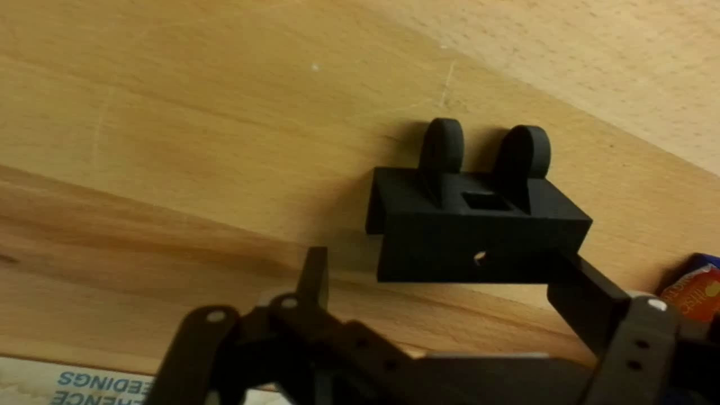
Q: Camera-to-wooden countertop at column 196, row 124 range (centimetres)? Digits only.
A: 14.6
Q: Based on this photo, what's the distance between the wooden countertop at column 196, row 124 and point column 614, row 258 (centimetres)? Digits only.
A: 20.4
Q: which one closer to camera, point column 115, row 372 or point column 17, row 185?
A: point column 17, row 185
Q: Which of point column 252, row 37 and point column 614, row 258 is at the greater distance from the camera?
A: point column 614, row 258
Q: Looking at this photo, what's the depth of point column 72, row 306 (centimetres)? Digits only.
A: 18.0
